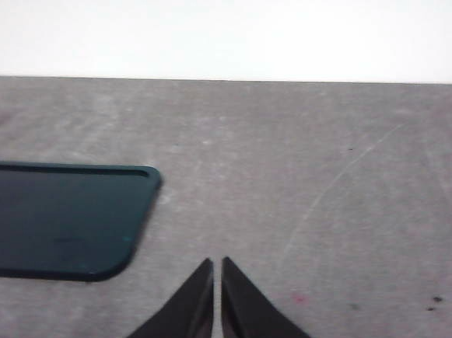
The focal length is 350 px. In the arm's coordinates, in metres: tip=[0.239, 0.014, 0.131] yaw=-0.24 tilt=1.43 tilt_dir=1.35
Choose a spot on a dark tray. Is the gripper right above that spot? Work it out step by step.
Dark tray: at (47, 218)
Where the gripper would land: below the image
Gap right in the image ≈ -0.167 m
Gap up in the image ≈ 0.181 m
Image right, in the arm's axes = (cos(yaw), sin(yaw)) = (cos(-0.24), sin(-0.24)) = (0.971, -0.238)
Image up, in the arm's axes = (-sin(yaw), cos(yaw)) = (0.238, 0.971)
Move = gap right · image right + gap up · image up = -0.167 · (0.971, -0.238) + 0.181 · (0.238, 0.971) = (-0.119, 0.215) m
Goal = tip + move = (0.239, 0.014) + (-0.119, 0.215) = (0.120, 0.229) m
Length of the move = √((-0.119)² + 0.215²) = 0.246 m
Lined up (within 0.02 m)? 0.246 ≥ 0.02, so no
